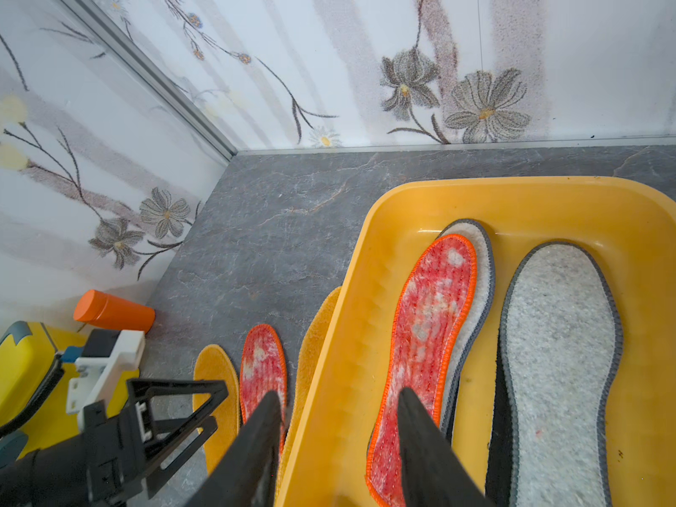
If you numbered the grey-white felt insole at (560, 333) and the red-orange insole at (436, 298) from right to left, which would get number 1: the grey-white felt insole at (560, 333) or the red-orange insole at (436, 298)?
the grey-white felt insole
After a left-right flip of the picture, where would the grey-white felt insole at (560, 333) sit relative to the red-orange insole at (436, 298): right or left?
left
